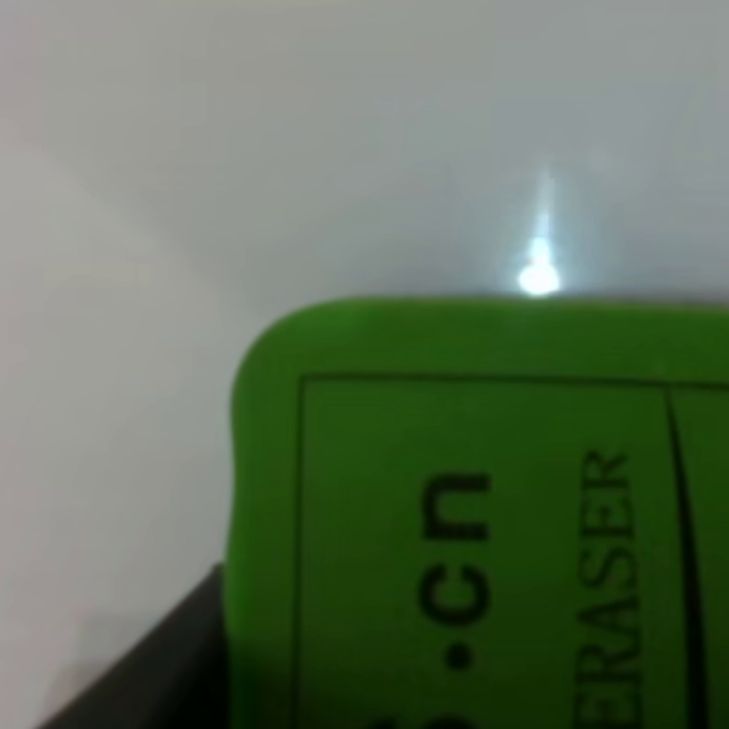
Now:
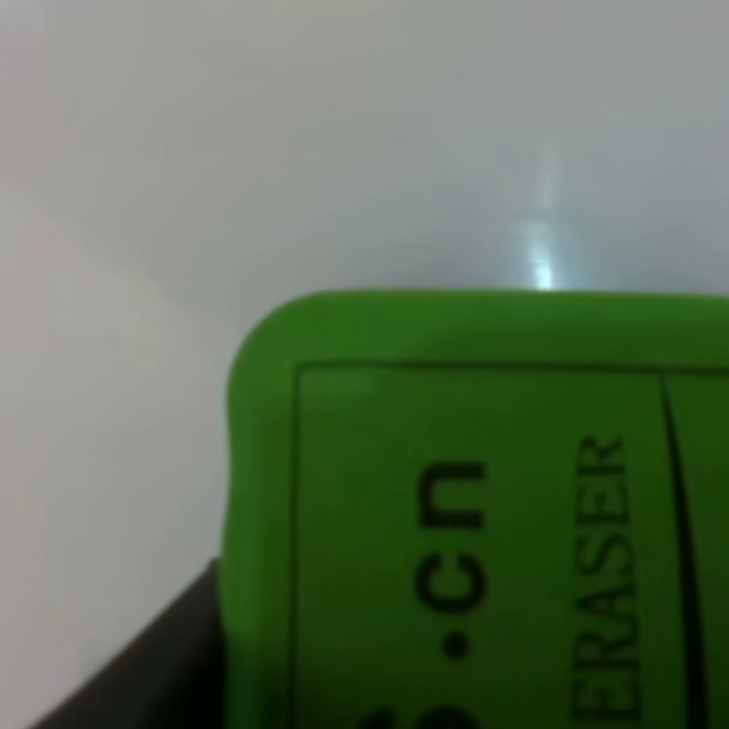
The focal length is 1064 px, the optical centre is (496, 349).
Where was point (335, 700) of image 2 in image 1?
moved
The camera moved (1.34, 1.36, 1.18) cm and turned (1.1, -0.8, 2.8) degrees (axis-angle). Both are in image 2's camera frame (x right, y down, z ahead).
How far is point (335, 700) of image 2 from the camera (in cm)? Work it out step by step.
In image 1: it moved, so can't triangulate
Depth by eye ≈ 9.5 cm
